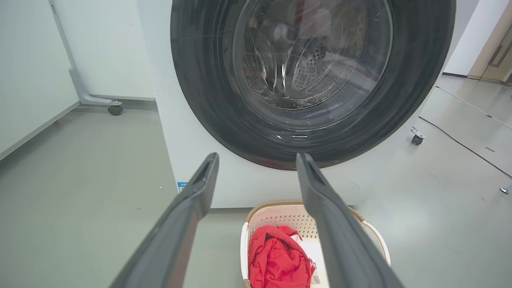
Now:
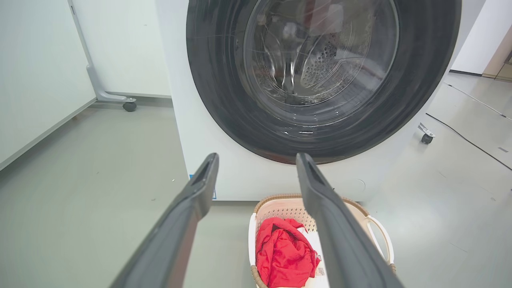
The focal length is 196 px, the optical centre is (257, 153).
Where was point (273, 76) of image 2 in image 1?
[264, 78]
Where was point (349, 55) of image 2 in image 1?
[340, 58]
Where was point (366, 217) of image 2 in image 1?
[361, 222]
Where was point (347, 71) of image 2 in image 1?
[339, 73]
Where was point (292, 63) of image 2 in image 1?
[283, 65]
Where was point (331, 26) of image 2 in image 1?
[321, 29]
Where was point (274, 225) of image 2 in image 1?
[267, 235]
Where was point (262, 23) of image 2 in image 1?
[252, 25]
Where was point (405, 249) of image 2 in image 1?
[399, 252]
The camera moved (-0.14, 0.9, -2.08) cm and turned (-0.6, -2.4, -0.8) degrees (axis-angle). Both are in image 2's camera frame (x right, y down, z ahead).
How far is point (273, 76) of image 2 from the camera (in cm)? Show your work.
Same point in image 1: (264, 78)
Lens distortion: small
With the camera's turn undone = (264, 78) rotated by (0.6, 2.4, 0.8) degrees = (273, 76)
Shift in x = 273 - 273 = 0 px, too small to triangulate
Estimated depth ≈ 44.0 cm
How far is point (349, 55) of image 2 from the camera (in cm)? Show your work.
Same point in image 1: (340, 58)
Lens distortion: small
With the camera's turn undone = (340, 58) rotated by (0.6, 2.4, 0.8) degrees = (352, 55)
Shift in x = 352 - 349 = 3 px, too small to triangulate
Estimated depth ≈ 42.2 cm
